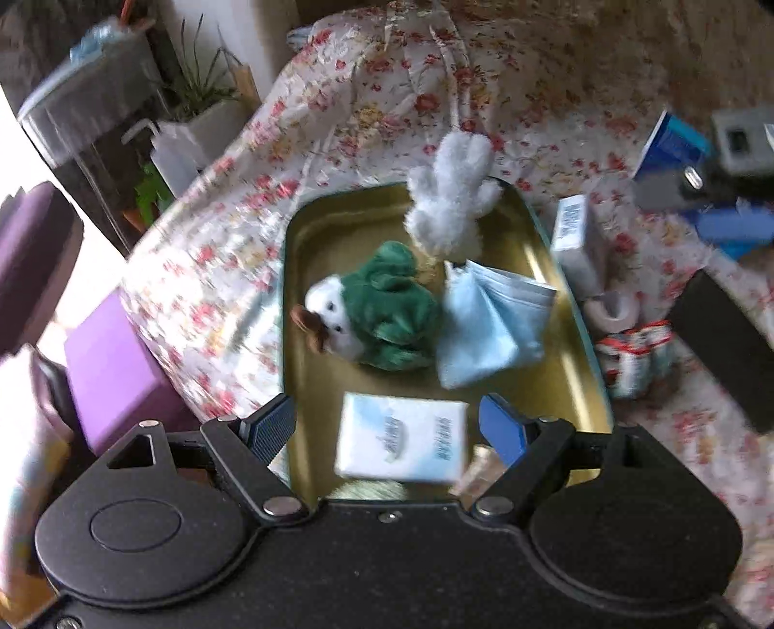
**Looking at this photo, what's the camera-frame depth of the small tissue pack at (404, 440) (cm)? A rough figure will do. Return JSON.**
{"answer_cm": 20}

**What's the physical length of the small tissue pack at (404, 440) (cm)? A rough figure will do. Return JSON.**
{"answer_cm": 7}

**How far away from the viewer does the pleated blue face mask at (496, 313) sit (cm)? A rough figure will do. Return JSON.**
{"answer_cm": 22}

